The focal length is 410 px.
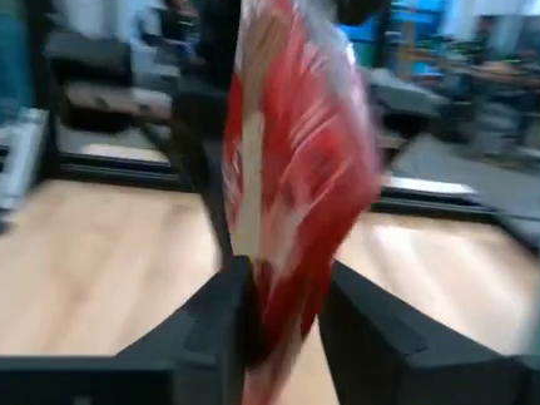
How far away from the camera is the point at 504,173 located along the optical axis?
3.681m

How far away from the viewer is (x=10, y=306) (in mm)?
355

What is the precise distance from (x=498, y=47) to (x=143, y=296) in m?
4.923

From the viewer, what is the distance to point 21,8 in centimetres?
51.1

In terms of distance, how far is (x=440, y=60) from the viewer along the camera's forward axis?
4.488 meters

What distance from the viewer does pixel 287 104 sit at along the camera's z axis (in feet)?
0.300

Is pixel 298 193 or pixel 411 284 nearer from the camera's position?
pixel 298 193

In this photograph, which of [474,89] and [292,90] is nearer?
[292,90]

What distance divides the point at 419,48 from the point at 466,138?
3.714ft

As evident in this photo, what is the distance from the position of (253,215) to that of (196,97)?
0.278ft

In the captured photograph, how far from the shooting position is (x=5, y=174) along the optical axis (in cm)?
58.9

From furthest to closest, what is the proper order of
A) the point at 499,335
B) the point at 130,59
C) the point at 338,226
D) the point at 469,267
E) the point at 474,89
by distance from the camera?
the point at 474,89
the point at 469,267
the point at 499,335
the point at 130,59
the point at 338,226

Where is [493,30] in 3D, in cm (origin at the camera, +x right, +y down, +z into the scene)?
(230.2, -177.6, 427.8)

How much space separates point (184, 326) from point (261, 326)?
0.032 metres

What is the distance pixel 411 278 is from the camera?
19.49 inches

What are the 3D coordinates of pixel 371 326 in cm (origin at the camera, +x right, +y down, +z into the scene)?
(1.7, 2.1, 7.1)

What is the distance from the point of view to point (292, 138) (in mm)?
89
